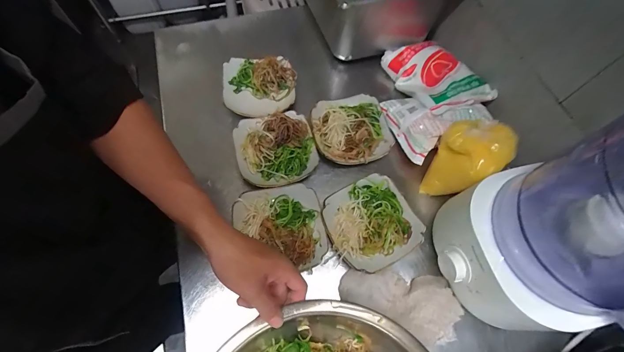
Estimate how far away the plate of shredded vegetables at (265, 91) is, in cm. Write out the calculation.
Opposite edges: (222, 83), (296, 83)
True size ≈ 14.1 cm
Apparent size = 296 - 222 = 74 px
Focal length ≈ 290 px
Depth = focal length × true size / apparent size = 290 × 14.1 / 74 = 55.3 cm
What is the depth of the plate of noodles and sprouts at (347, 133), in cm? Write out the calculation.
Opposite edges: (312, 134), (391, 134)
True size ≈ 14.2 cm
Apparent size = 391 - 312 = 79 px
Depth = focal length × true size / apparent size = 290 × 14.2 / 79 = 52.1 cm
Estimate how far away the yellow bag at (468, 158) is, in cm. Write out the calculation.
Opposite edges: (418, 188), (517, 136)
True size ≈ 17.9 cm
Apparent size = √((517 - 418)² + (188 - 136)²) = 112 px
Depth = focal length × true size / apparent size = 290 × 17.9 / 112 = 46.3 cm
